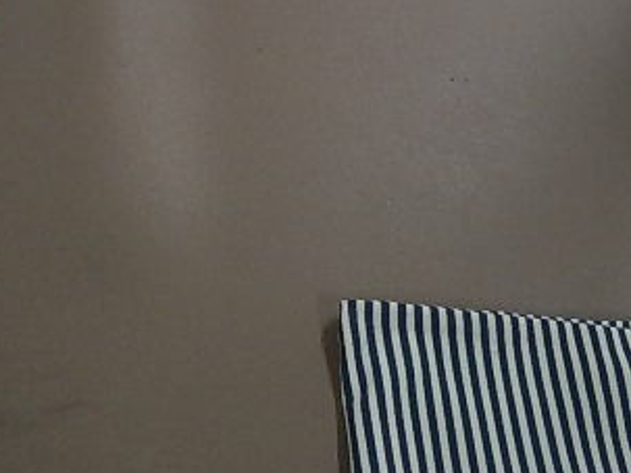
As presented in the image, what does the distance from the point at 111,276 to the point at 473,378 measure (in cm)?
14.5

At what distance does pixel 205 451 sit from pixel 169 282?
0.067m

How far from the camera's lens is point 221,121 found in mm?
412

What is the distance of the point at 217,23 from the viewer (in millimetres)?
437

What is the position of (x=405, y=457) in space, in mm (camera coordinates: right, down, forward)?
(33, 81, 356)

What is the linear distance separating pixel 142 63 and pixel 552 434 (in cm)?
22.8

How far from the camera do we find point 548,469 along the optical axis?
14.35 inches

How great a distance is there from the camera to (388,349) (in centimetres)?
37.5

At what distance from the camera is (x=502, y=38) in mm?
469

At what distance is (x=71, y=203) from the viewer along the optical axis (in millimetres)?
379

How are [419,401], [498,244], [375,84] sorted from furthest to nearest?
[375,84]
[498,244]
[419,401]

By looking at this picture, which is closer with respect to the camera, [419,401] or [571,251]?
[419,401]

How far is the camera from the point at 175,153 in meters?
0.400

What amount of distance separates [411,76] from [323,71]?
4.2 cm

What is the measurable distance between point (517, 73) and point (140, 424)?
24.3 cm

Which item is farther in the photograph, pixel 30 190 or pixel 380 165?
pixel 380 165

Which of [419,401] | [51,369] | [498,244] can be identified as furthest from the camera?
[498,244]

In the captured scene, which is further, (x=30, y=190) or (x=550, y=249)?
(x=550, y=249)

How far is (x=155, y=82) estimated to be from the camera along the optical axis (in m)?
0.414

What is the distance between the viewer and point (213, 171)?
1.309 ft

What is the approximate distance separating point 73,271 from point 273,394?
88 millimetres

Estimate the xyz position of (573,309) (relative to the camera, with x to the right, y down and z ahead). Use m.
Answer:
(0.108, 0.030, 0.404)

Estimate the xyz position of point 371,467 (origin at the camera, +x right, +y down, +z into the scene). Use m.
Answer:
(0.020, 0.083, 0.351)
